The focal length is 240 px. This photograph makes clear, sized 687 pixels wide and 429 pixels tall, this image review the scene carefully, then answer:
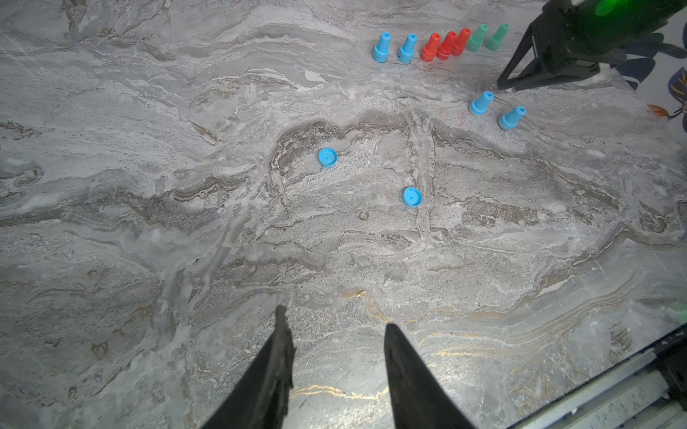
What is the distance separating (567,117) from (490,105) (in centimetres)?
14.9

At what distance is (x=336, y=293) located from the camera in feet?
0.91

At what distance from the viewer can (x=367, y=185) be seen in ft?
1.10

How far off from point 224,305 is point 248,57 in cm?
35.0

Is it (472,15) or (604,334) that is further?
(472,15)

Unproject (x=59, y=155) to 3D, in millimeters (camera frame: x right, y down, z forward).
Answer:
(-343, -53, 295)

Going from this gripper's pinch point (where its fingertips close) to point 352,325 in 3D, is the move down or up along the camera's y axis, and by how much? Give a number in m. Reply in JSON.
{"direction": "down", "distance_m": 0.079}

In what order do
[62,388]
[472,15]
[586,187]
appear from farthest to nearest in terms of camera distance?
[472,15]
[586,187]
[62,388]

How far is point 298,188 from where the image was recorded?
31.9cm

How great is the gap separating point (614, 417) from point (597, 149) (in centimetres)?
36.7

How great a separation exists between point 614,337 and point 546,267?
10.3 centimetres

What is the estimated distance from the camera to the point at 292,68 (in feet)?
1.29

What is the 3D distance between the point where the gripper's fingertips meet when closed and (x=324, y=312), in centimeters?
18.7

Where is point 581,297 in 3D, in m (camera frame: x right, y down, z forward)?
(0.317, 0.118, 0.314)

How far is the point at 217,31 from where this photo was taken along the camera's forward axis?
0.40 m

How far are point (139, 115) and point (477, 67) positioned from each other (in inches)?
22.11

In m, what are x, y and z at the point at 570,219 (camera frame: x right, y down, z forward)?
(0.343, 0.025, 0.355)

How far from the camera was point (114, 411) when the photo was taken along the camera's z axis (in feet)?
0.71

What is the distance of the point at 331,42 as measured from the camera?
1.405ft

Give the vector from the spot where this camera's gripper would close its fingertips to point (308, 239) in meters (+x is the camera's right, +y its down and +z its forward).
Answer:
(-0.037, -0.007, 0.201)

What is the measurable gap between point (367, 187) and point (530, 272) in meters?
0.24

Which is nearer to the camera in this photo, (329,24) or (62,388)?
(62,388)

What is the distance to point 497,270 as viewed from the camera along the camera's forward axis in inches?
12.34

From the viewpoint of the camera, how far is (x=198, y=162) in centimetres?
31.5

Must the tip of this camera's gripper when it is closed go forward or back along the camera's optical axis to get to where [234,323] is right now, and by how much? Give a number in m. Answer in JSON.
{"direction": "forward", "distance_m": 0.159}

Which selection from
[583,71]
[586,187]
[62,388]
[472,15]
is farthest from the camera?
[472,15]
